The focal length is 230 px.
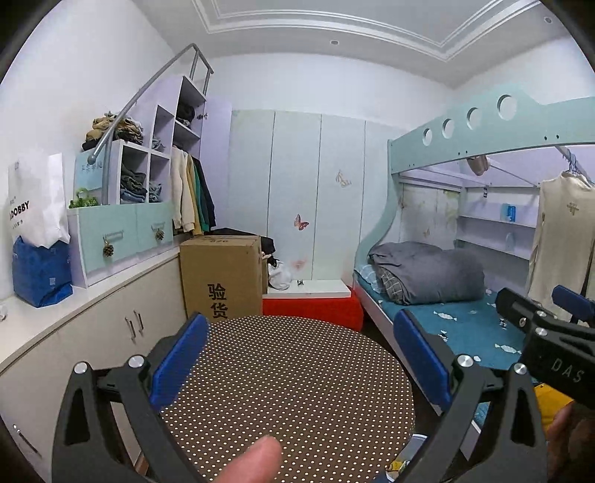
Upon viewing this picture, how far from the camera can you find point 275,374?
0.423 m

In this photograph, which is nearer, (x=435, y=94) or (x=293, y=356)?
(x=293, y=356)

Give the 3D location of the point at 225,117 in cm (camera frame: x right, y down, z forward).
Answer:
(-61.4, -108.8, 161.8)

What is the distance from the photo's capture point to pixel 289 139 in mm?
1761

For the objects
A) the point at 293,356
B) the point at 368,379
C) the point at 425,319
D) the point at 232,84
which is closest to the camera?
the point at 368,379

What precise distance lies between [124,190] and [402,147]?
1843mm

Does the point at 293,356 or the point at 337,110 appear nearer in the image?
the point at 293,356

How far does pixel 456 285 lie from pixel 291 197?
1.451 meters

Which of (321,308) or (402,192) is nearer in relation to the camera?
(321,308)

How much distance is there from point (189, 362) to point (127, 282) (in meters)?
0.891

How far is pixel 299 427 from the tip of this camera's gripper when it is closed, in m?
0.301

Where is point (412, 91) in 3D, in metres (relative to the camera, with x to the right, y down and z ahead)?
(1.164, -1.602, 1.722)

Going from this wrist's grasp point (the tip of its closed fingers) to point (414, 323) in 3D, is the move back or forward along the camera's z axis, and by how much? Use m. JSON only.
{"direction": "back", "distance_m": 0.036}

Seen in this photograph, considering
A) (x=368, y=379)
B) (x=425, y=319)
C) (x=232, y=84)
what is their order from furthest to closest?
(x=232, y=84)
(x=425, y=319)
(x=368, y=379)

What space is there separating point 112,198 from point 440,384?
1.113 m

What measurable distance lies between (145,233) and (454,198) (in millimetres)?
2575

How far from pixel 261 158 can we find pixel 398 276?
139.4cm

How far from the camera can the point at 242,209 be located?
1.841m

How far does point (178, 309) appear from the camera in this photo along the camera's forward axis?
1159 millimetres

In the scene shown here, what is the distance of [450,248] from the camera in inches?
78.79

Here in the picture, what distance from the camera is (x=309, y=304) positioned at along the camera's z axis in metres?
1.642

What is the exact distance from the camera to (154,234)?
1056mm

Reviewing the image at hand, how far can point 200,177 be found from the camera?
1517mm

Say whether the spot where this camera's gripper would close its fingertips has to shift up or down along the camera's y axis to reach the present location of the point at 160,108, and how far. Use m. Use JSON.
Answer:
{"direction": "up", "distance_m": 0.838}

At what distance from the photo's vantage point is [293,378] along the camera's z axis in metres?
0.415

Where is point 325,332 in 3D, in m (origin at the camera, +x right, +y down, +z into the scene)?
(0.072, 0.232, 0.597)

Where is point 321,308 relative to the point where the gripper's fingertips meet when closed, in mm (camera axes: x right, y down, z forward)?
(164, 411, 1524)
